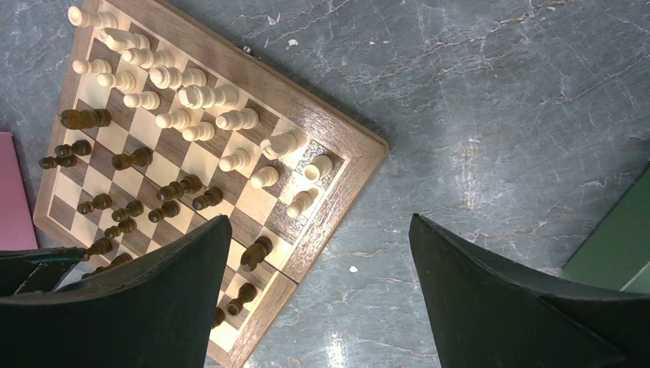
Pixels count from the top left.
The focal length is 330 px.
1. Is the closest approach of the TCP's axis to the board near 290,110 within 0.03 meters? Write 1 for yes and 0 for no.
0
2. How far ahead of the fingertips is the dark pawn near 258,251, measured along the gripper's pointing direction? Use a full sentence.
Projected onto the approach axis, the distance from the fingertips to the dark pawn near 258,251 comes to 0.050 meters.
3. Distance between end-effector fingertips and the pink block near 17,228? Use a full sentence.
The gap from the gripper tips to the pink block near 17,228 is around 0.435 meters.
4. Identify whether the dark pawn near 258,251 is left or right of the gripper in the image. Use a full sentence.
To bring the tool in line with the dark pawn near 258,251, nudge it left.
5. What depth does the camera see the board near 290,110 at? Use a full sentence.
By my estimate, the board near 290,110 is 0.257 meters from the camera.
